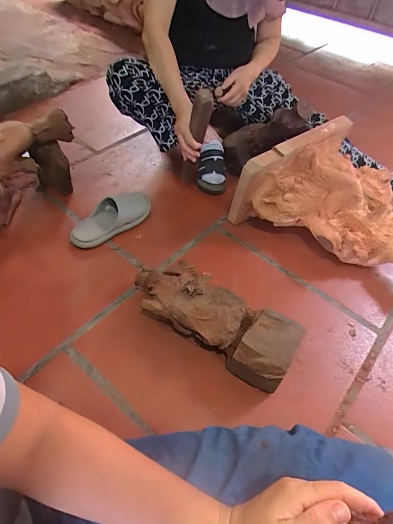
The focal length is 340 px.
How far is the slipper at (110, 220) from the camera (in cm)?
94.5
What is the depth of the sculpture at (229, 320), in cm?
74.0
